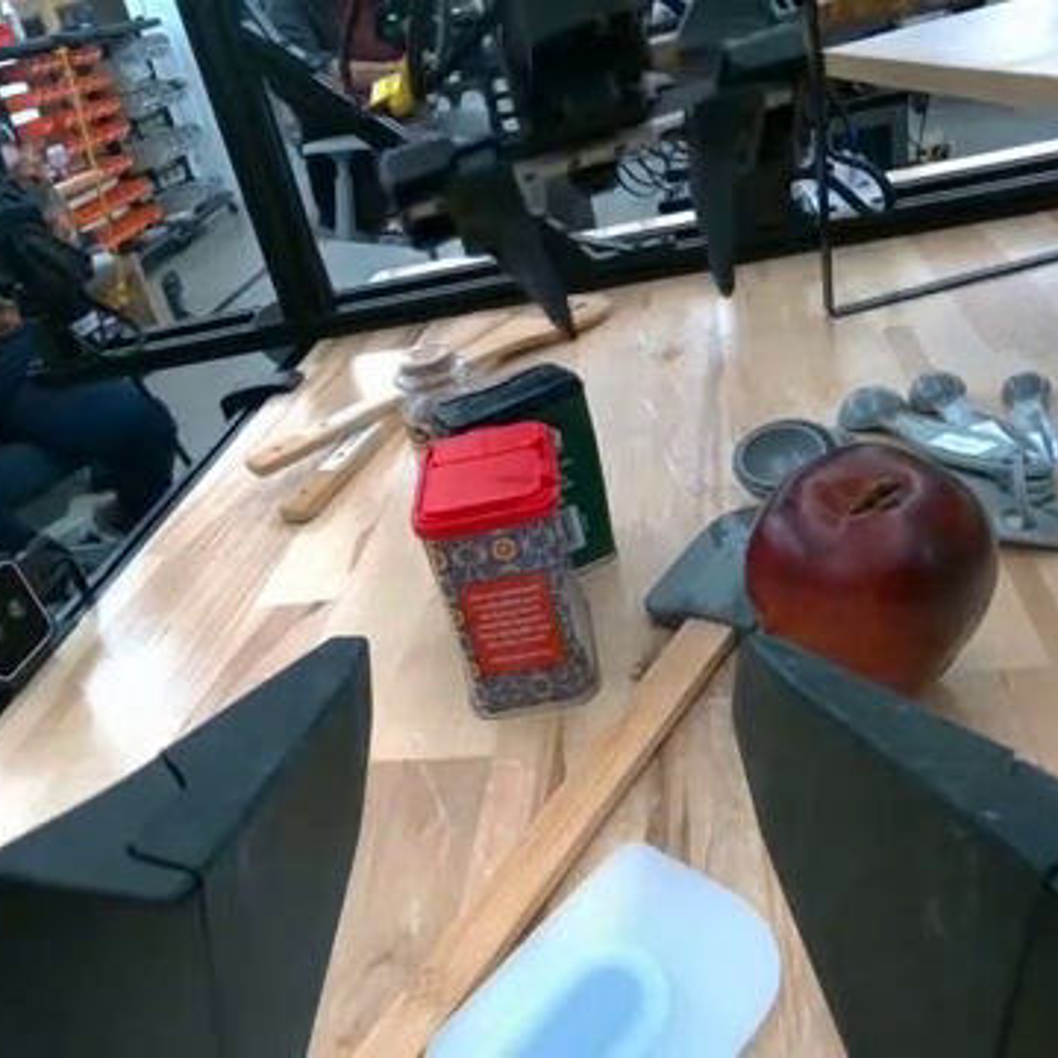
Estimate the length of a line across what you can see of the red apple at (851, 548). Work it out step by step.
True size ≈ 6.5 cm
Opposite edges: (765, 509), (987, 610)
Apparent size = √((987 − 765)² + (610 − 509)²) = 244 px
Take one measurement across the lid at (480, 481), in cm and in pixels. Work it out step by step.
True size ≈ 4.5 cm
Opposite edges: (417, 491), (556, 471)
Apparent size = √((556 − 417)² + (491 − 471)²) = 140 px
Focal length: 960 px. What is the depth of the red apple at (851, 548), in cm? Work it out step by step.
Depth = focal length × true size ÷ apparent size = 960 × 6.5 ÷ 244 = 25.6 cm
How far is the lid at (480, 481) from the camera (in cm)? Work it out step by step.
Depth = focal length × true size ÷ apparent size = 960 × 4.5 ÷ 140 = 30.9 cm
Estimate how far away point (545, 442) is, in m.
0.32
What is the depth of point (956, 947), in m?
0.07
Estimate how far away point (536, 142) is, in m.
0.40
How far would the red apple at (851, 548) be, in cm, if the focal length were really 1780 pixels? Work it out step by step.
Depth = focal length × true size ÷ apparent size = 1780 × 6.5 ÷ 244 = 47.4 cm
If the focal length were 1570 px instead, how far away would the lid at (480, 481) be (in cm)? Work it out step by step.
Depth = focal length × true size ÷ apparent size = 1570 × 4.5 ÷ 140 = 50.5 cm
